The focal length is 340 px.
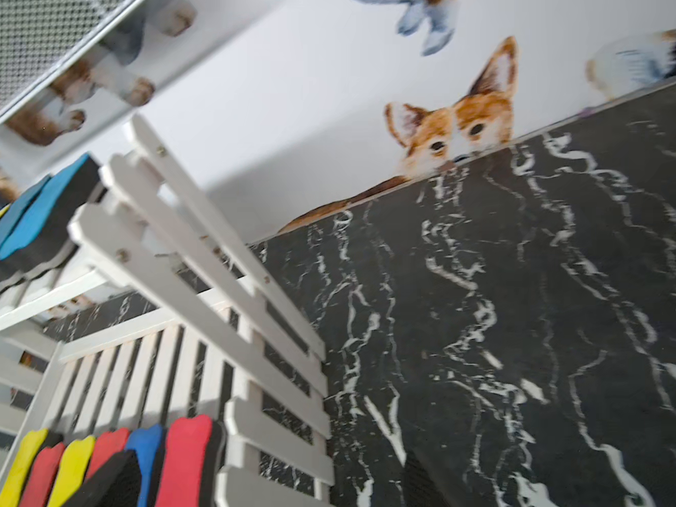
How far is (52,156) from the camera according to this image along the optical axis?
44.3cm

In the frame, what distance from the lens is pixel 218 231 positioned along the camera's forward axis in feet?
0.785

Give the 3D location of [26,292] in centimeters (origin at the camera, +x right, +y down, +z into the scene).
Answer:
(-16.6, 1.9, 15.4)

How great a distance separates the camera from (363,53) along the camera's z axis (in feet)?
1.359

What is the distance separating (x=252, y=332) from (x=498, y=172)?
350mm

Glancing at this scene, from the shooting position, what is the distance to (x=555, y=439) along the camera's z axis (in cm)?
28.5

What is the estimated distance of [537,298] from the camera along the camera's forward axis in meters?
0.352

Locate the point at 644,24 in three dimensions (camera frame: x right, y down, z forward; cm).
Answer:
(30.1, -21.4, 42.8)

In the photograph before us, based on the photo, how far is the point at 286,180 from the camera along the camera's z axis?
20.52 inches

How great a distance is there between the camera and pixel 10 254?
14.1cm

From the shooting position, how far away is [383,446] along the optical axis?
0.317 m

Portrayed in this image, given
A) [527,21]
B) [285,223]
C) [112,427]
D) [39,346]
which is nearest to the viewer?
[112,427]

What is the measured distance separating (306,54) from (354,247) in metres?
0.224

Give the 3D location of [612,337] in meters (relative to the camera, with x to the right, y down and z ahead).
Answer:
(0.210, 0.063, 0.315)

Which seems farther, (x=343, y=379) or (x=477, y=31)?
(x=477, y=31)

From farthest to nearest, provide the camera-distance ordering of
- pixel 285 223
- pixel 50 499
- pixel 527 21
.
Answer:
pixel 285 223
pixel 527 21
pixel 50 499

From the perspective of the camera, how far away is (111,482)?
6.1 cm

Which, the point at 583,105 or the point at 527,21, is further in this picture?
the point at 583,105

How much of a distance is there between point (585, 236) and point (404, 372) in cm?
20.4

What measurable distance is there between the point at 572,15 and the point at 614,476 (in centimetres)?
40.0

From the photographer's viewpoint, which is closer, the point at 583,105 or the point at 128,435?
the point at 128,435

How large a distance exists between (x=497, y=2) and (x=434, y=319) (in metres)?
0.308

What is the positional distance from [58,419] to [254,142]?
39.3cm
